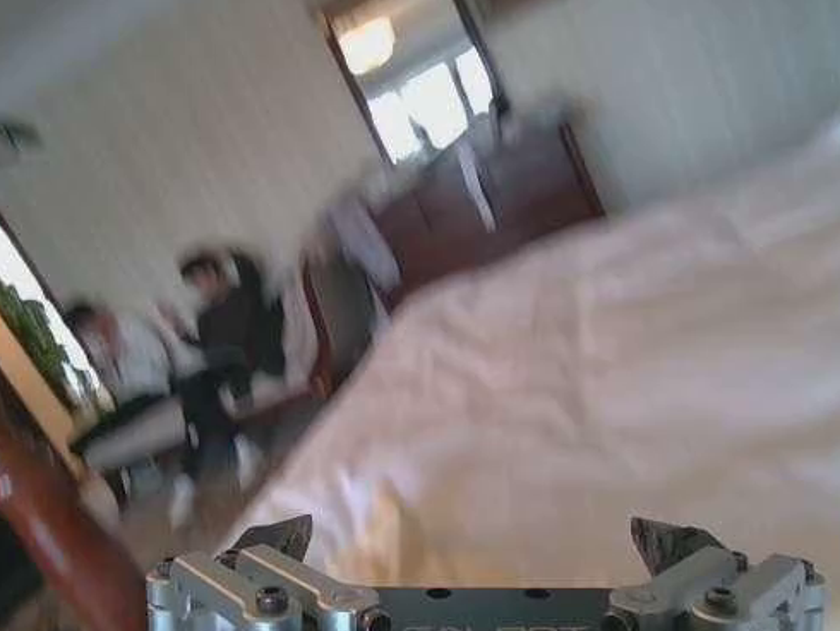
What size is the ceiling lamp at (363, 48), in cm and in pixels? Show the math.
True size ≈ 28.5 cm
Edge pixels: (344, 59), (395, 33)
Apparent size = √((395 − 344)² + (59 − 33)²) = 57 px
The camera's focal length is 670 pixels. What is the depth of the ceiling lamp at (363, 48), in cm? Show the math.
Distance from the camera = focal length × true size ÷ apparent size = 670 × 28.5 ÷ 57 = 335.0 cm
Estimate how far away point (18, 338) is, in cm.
509.2
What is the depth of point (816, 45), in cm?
303.7
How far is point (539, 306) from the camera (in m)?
1.232
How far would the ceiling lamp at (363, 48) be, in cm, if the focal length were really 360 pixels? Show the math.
Distance from the camera = focal length × true size ÷ apparent size = 360 × 28.5 ÷ 57 = 180.0 cm
